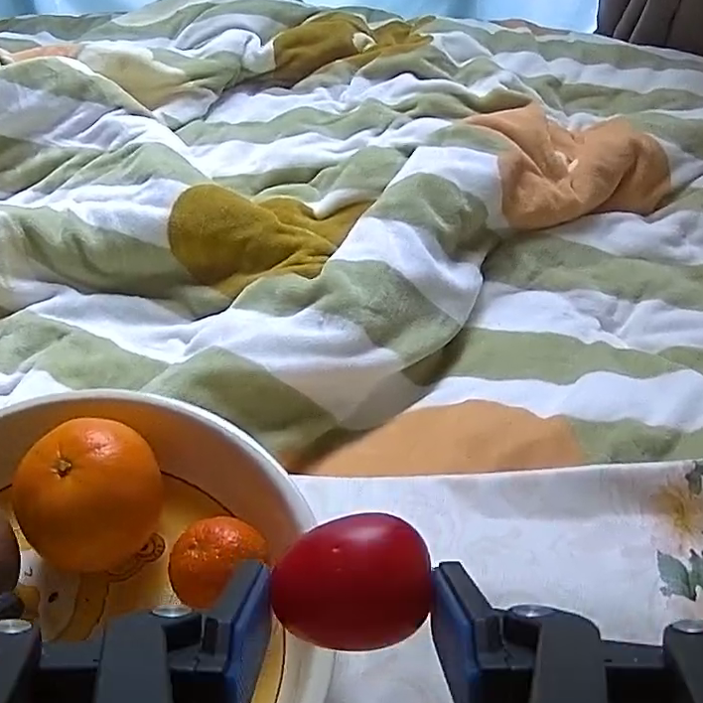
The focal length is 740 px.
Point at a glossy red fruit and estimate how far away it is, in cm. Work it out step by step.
Location: (353, 583)
Edges: (345, 517), (357, 651)
Apparent size = sqrt((357 - 345)^2 + (651 - 517)^2) = 135 px
Real size: about 2.6 cm
Distance = focal length * real size / apparent size = 740 * 2.6 / 135 = 14.3 cm
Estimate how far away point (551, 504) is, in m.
0.295
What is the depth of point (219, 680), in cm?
9.5
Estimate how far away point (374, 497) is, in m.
0.310
